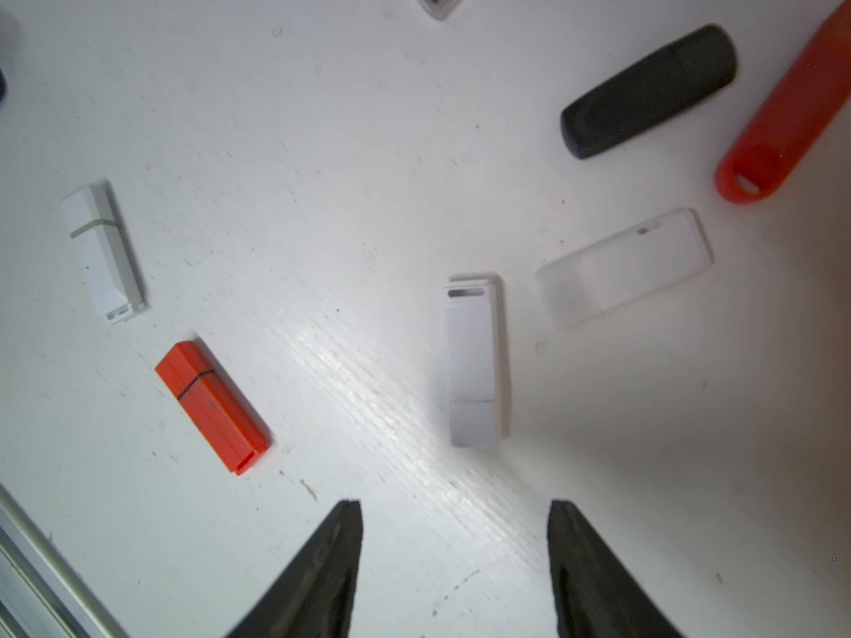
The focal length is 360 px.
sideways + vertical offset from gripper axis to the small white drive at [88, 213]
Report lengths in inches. left 5.8, up 2.3
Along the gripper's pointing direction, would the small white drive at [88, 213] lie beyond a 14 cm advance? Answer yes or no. No
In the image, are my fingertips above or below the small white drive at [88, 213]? Below
